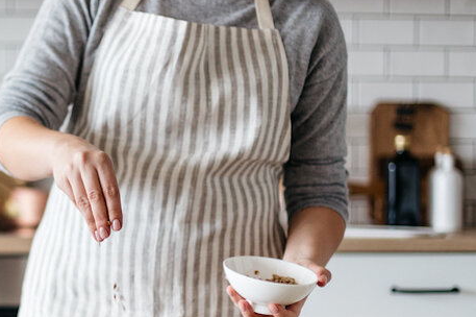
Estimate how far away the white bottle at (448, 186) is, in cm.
291.4
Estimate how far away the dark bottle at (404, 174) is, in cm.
299.2
